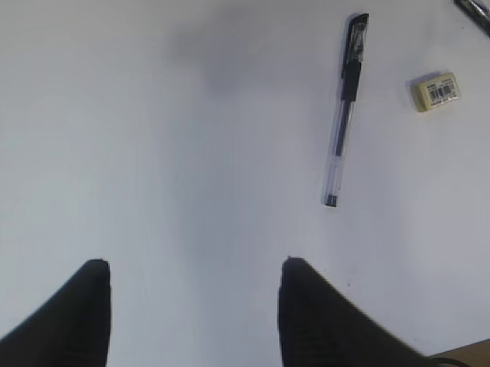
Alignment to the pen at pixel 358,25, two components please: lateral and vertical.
Right: 0.128 metres and up: 0.047 metres
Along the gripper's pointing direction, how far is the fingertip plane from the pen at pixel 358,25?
Roughly 0.277 metres
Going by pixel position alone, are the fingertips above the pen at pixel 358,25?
No
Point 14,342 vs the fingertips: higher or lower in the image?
Lower
